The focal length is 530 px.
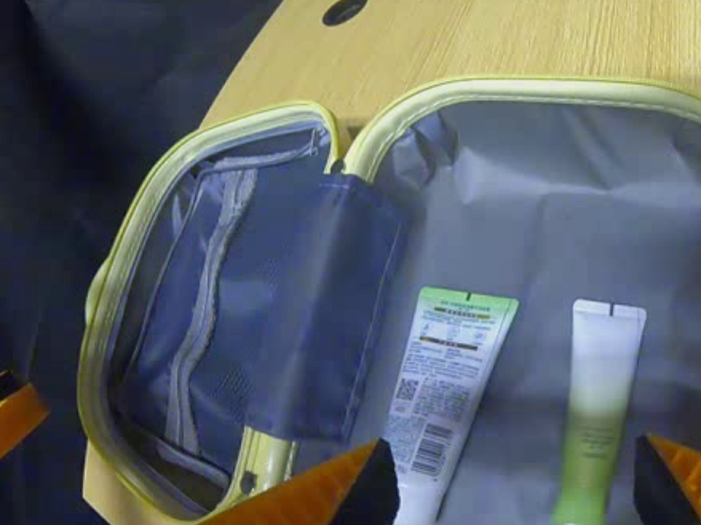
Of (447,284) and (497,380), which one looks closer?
(497,380)

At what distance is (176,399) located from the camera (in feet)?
1.150

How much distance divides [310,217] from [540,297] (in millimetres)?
132

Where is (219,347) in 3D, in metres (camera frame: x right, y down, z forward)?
(-0.093, 0.065, 0.348)

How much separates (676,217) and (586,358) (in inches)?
3.75

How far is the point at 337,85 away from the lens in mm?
457

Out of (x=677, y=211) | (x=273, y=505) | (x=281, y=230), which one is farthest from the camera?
(x=281, y=230)

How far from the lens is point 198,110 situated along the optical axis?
2.726ft

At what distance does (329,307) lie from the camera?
0.260 m

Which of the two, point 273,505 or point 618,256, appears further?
point 618,256

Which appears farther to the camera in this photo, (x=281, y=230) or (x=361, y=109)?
(x=361, y=109)

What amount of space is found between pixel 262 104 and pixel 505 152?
0.310 metres

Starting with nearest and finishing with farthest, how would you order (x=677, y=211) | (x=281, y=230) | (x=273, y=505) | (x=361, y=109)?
(x=273, y=505) < (x=677, y=211) < (x=281, y=230) < (x=361, y=109)

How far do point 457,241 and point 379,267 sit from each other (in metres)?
0.052

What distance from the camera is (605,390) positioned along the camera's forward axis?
218mm

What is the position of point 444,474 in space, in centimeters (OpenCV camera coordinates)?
(4.0, 11.9, 23.3)

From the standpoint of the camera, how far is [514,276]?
27.3 cm

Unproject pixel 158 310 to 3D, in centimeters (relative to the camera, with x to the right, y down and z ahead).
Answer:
(-15.4, 4.3, 38.8)

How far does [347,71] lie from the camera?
1.500ft

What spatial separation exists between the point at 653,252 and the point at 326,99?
1.089 feet

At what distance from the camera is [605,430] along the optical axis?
0.211 metres

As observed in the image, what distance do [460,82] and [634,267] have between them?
0.147m

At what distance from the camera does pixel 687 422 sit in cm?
18.9
